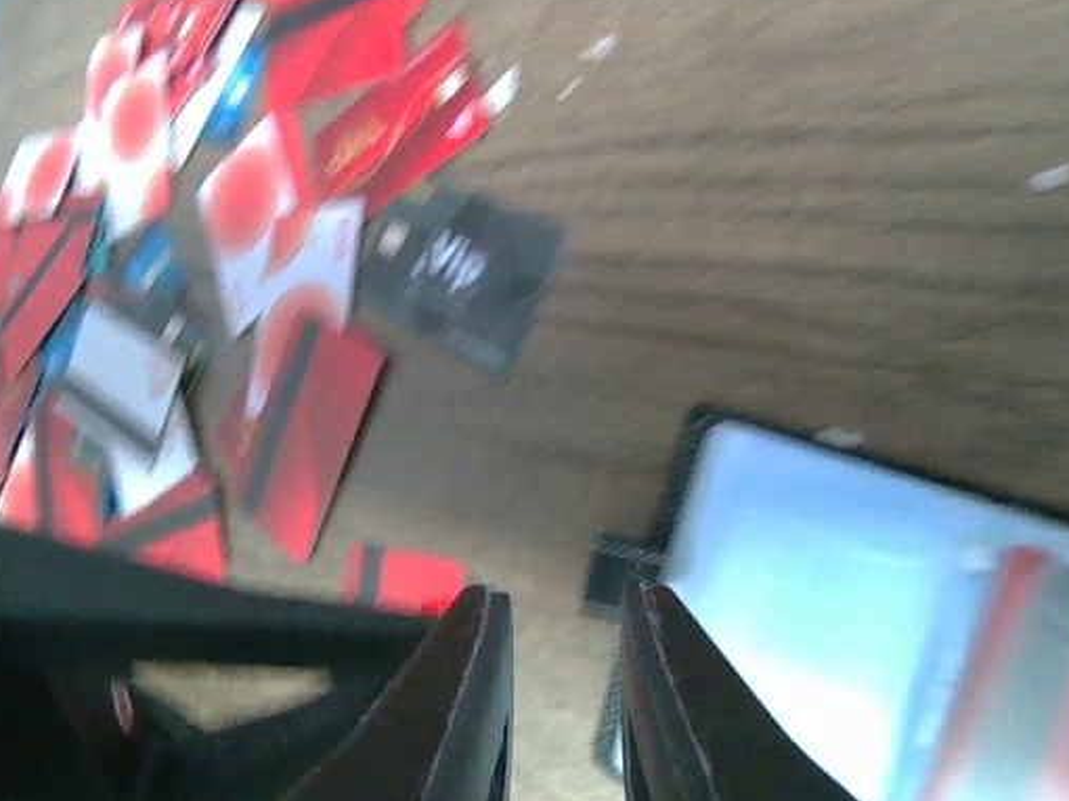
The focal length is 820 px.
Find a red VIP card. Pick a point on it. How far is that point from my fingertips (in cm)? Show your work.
Where the fingertips would meet: pixel (564, 635), depth ~ 9.5 cm
Red VIP card: pixel (300, 435), depth ~ 31.8 cm
Forward = object depth - fingertip depth = 31.8 - 9.5 = 22.3 cm
Right of the fingertips ~ -9.9 cm
Down from the fingertips ~ 0.3 cm
Distance = sqrt(forward**2 + right**2 + down**2) = sqrt(22.3**2 + (-9.9)**2 + 0.3**2) = 24.4 cm
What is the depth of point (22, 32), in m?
0.548
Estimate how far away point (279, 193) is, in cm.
35.3
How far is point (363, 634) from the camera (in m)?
0.129
